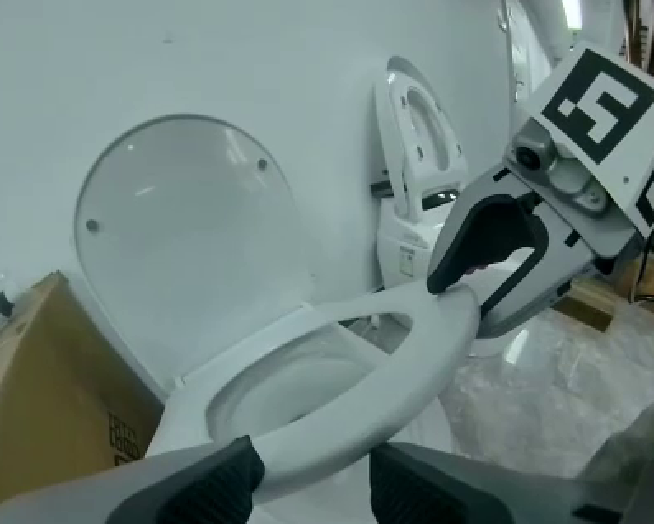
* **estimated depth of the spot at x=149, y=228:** 31 cm
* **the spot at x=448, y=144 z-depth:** 88 cm
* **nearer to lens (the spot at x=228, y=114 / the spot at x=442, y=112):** the spot at x=228, y=114
